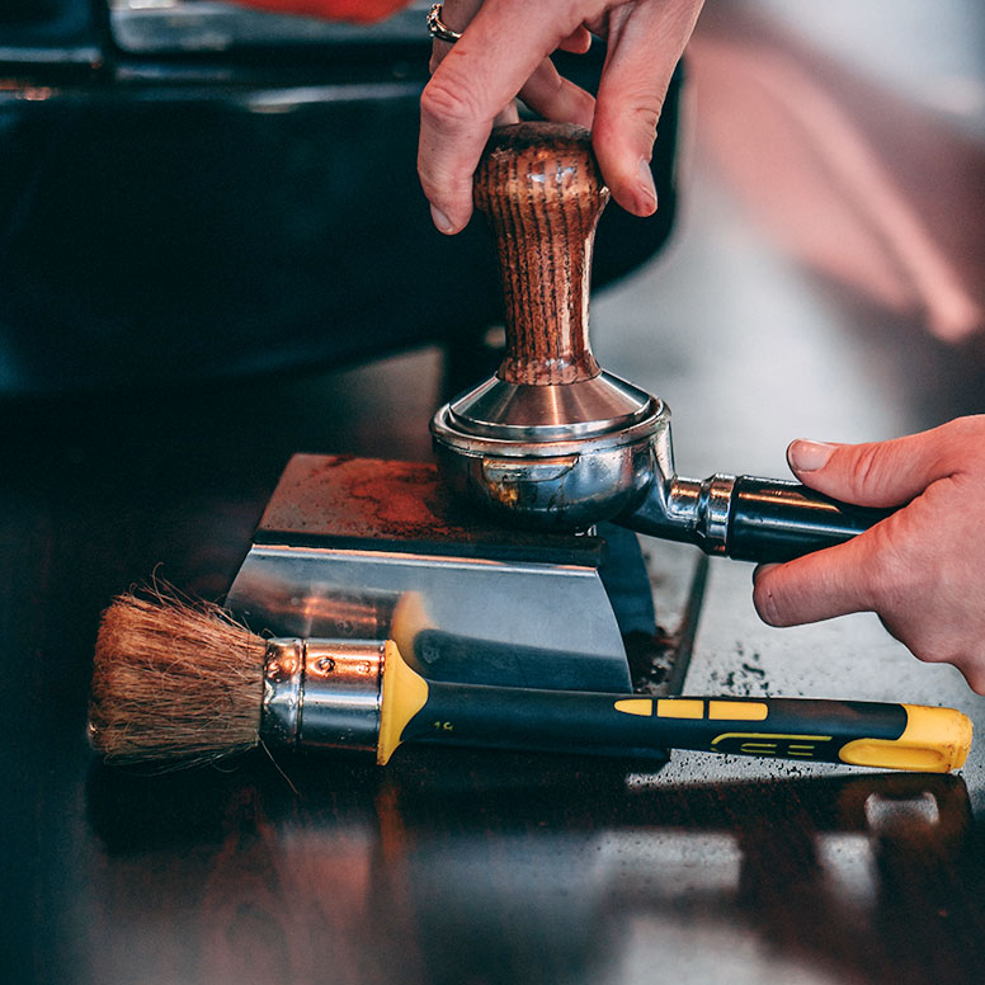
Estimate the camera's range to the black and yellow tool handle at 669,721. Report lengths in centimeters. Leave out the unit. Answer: 55.5
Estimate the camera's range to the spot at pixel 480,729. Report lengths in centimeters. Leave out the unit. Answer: 55.6
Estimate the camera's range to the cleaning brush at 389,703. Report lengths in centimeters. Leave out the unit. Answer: 55.0
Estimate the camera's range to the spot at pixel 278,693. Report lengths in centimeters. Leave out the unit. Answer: 54.9
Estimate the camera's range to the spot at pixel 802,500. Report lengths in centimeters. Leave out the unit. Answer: 60.6
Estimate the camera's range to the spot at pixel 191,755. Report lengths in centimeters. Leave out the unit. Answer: 55.5
